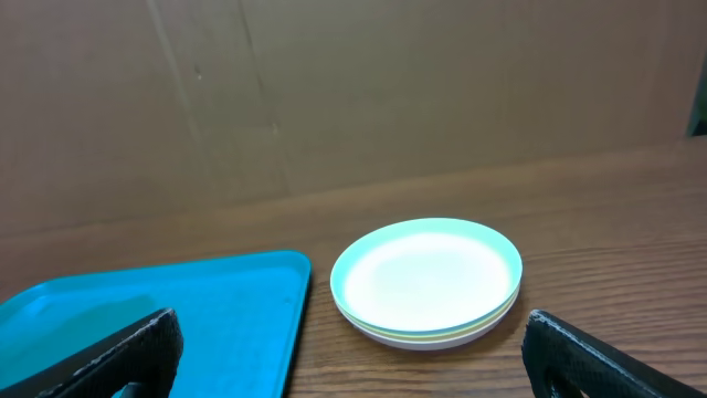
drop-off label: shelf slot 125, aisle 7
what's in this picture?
a small stack of pale round dishes sits on a brown table next to a bright blue tray, with two dark gripper fingers at the bottom edge.
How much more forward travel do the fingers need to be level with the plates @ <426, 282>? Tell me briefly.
About 223 mm along the axis.
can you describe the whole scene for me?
a brown tabletop holds a blue tray on the left and a few pale round dishes stacked near the middle. behind it is a plain brownish surface with some faint marks. two black gripper fingers reach in from the bottom corners.
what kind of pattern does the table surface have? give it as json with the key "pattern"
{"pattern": "wood grain"}
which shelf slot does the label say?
slot 125
